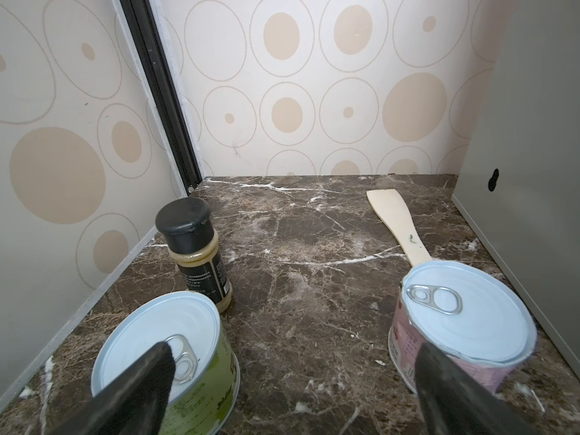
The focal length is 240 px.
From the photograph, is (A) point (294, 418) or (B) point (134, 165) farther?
(B) point (134, 165)

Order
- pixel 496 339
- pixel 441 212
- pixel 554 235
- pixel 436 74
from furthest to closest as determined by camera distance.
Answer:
pixel 436 74 → pixel 441 212 → pixel 554 235 → pixel 496 339

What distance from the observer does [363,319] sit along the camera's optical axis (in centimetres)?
22.3

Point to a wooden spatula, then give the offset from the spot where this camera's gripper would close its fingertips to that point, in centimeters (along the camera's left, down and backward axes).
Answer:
[397,226], offset (-14.2, -4.0, -22.6)

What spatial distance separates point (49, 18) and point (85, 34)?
0.146 feet

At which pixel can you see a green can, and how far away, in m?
[160,327], 0.166 m

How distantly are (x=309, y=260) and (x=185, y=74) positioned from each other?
1.265ft

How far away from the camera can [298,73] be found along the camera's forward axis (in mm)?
416

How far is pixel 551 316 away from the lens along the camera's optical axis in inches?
7.66

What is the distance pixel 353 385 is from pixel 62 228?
353 millimetres

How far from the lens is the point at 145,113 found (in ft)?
1.400

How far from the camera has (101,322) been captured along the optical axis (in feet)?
0.807

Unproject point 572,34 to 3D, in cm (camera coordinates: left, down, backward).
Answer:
(-21.5, -13.0, -18.1)

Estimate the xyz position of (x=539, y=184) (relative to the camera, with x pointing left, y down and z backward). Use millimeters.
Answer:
(-217, -27, -208)

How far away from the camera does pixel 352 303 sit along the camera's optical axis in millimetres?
237

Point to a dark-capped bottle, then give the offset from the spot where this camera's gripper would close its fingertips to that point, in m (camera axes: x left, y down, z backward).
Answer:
[194, 248], offset (0.076, -0.028, -0.099)

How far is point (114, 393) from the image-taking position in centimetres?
6.8

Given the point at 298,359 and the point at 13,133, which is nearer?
the point at 298,359

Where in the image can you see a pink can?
[477, 320]

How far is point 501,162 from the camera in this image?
10.05 inches

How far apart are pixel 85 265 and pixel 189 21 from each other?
1.234 ft
